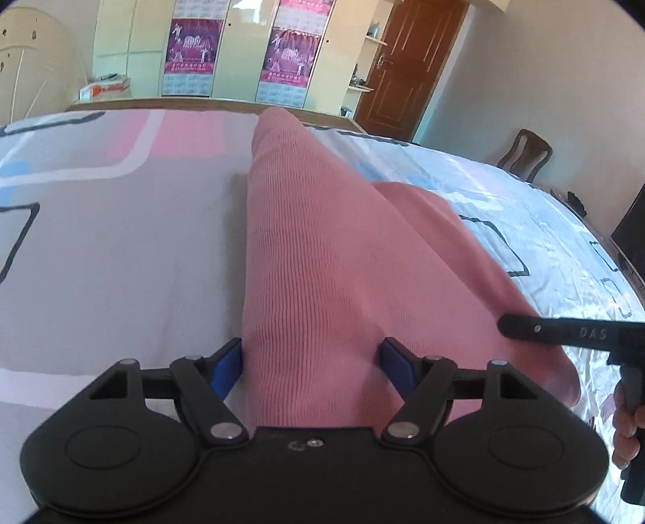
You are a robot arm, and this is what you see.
the point at 390,110 vs the point at 216,413 closest: the point at 216,413
the point at 206,304 depth: 0.18 metres
the point at 374,120 range from camera: 3.04 metres
deeper object, the point at 171,176 vs the point at 189,312: the point at 171,176
the point at 448,33 z-depth: 2.36 metres
3D distance between the point at 189,312 and the point at 216,413: 0.11 metres
distance the point at 390,110 to the point at 171,176: 3.40 metres
